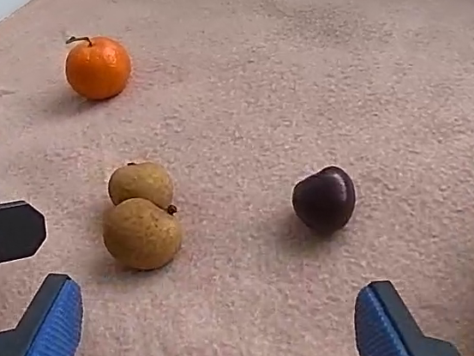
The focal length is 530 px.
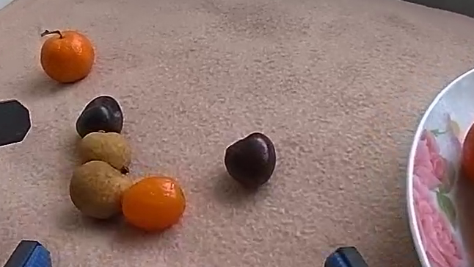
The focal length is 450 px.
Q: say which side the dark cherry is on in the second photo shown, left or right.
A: left
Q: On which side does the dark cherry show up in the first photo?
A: right
